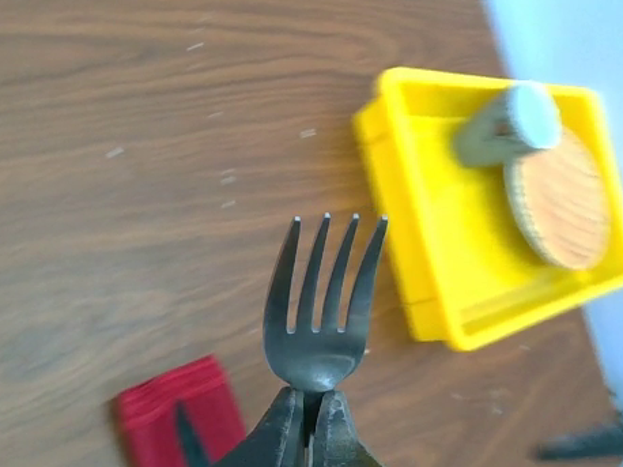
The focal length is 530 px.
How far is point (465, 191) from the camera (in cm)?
57.6
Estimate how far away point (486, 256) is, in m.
0.579
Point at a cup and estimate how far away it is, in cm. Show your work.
Location: (518, 124)
Edges: (452, 140), (556, 108)
Apparent size = sqrt((556 - 452)^2 + (140 - 108)^2) = 109 px
True size: about 10.5 cm
Distance from the camera = focal length * true size / apparent size = 530 * 10.5 / 109 = 51.1 cm
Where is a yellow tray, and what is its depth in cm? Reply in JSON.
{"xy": [474, 282], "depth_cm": 56.1}
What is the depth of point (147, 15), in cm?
38.7
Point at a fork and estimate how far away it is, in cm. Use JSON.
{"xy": [310, 357], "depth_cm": 13.6}
